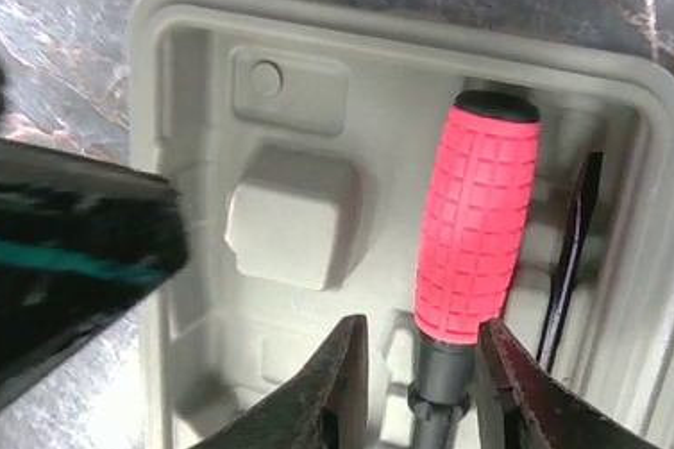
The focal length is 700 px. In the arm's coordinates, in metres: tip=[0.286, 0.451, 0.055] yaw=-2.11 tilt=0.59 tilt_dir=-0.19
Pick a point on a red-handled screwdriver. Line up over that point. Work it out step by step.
Red-handled screwdriver: at (488, 151)
Where the gripper would land: (432, 313)
Offset right in the image: about 0.012 m
Offset up in the image: about 0.038 m
Image right, in the arm's axes = (cos(yaw), sin(yaw)) = (cos(-2.11), sin(-2.11)) = (-0.513, -0.858)
Image up, in the arm's axes = (-sin(yaw), cos(yaw)) = (0.858, -0.513)
Move = offset right * image right + offset up * image up = 0.012 * (-0.513, -0.858) + 0.038 * (0.858, -0.513) = (0.026, -0.030) m
Goal = tip + move = (0.286, 0.451) + (0.026, -0.030) = (0.312, 0.421) m
Distance to move = sqrt(0.026^2 + (-0.030)^2) = 0.040 m
Lined up already (within 0.02 m)? 0.040 >= 0.02, so no
